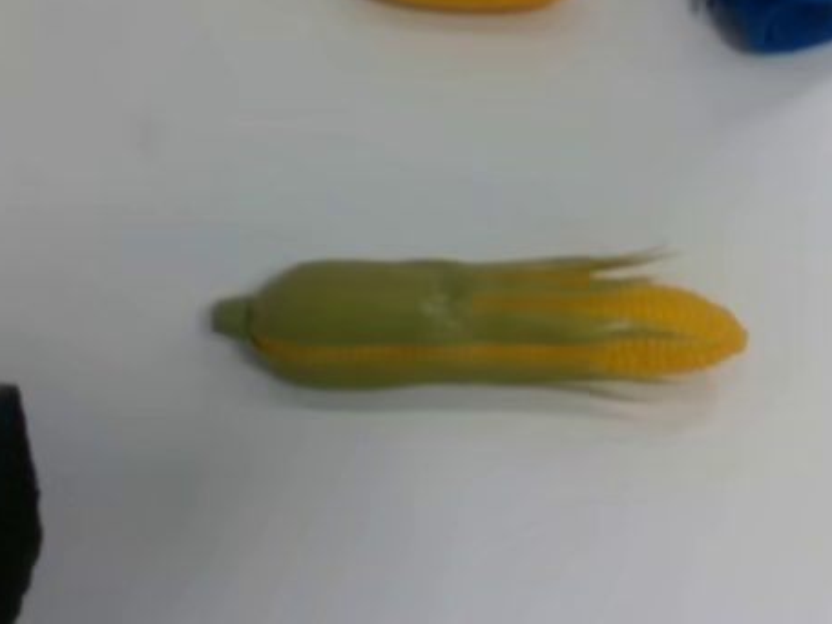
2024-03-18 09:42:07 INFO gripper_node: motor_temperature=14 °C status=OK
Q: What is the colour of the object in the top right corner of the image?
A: The object in the top right corner is blue.
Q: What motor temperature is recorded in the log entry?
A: The recorded motor temperature is 14 °C.
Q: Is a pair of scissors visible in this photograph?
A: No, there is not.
Q: I'd like the distance from the camera to the corn at column 482, row 323. Give it in m. Return JSON.
A: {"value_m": 0.408}
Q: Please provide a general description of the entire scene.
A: An ear of corn, partly wrapped in its husk, lies horizontally on a plain, pale surface. Parts of a yellow-orange object and a blue object are visible along the top edge. A black shape intrudes at the left edge, and the image is slightly blurred.
